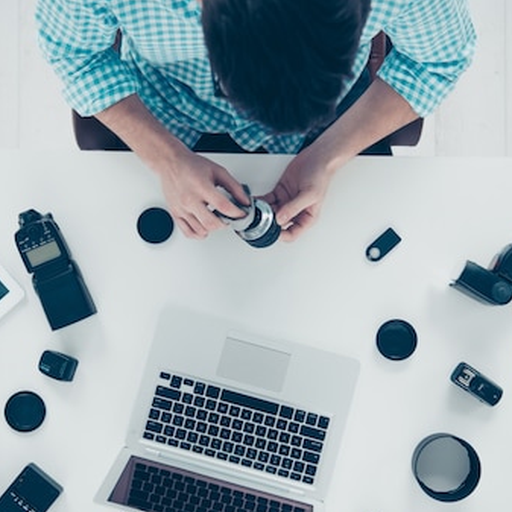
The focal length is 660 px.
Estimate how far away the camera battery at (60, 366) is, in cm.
109.8
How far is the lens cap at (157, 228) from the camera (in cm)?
110.8
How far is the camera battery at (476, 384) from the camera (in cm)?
107.4
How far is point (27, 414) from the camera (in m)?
1.121
